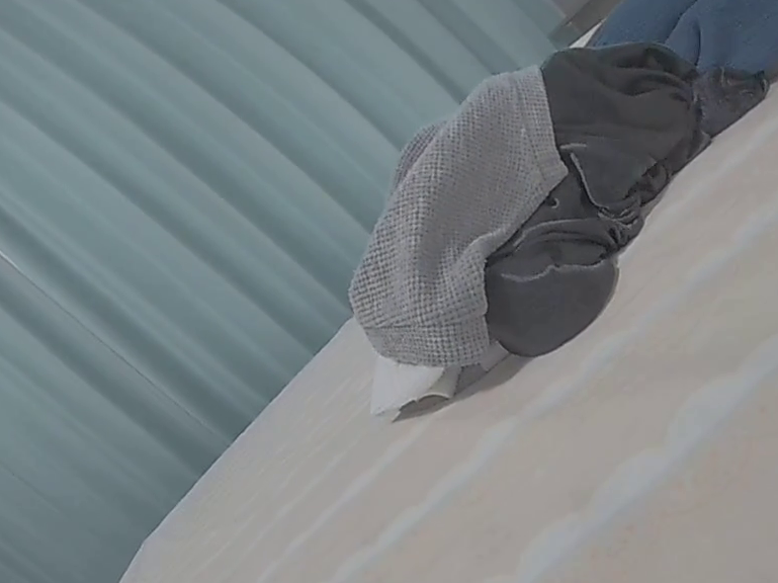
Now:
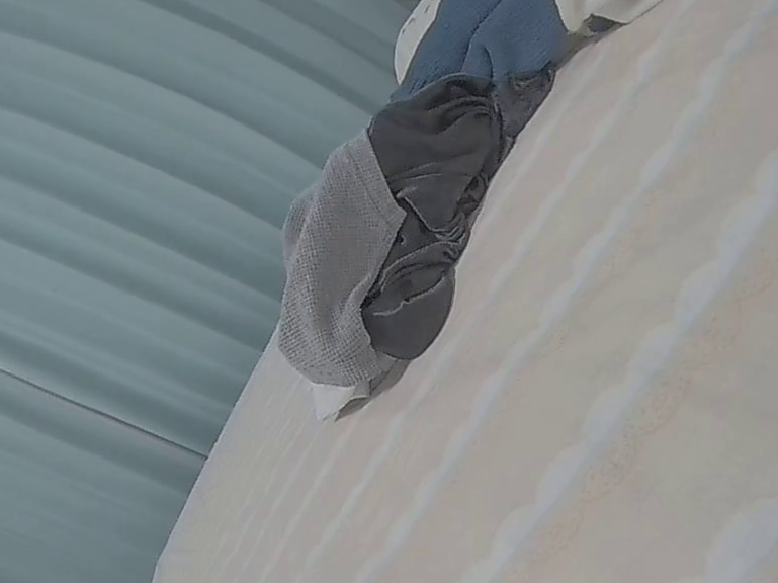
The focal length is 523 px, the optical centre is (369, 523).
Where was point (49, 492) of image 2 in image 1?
[61, 438]
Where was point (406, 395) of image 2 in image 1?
[521, 398]
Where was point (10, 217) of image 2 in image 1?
[106, 147]
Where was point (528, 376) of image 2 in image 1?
out of view
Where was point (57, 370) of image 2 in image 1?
[106, 317]
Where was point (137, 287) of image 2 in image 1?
[211, 256]
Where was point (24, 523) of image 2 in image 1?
[28, 462]
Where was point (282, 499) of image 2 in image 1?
[295, 507]
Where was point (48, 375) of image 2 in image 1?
[95, 318]
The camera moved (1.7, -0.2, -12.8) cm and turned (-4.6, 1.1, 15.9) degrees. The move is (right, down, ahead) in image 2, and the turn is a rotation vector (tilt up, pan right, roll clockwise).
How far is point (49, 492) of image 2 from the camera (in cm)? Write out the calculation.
In image 1: (61, 438)
Lens distortion: too large to triangulate
Depth: about 175.5 cm
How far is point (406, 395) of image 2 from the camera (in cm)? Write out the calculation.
In image 1: (521, 398)
Lens distortion: small
Corrected for the turn = (521, 398) rotated by (4.6, -1.1, -15.9) degrees = (467, 317)
Parallax in y = 317 - 395 = -78 px
Pixels from centre = 317 - 523 = -206 px
Depth = (focal length * move down - pixels from centre * move ahead) / parallax = (523 * (-0.2) - (-206) * (-12.8)) / (-78) = (-104.6 - 2636.8) / (-78) = -2741.4 / (-78) = 35.1 cm
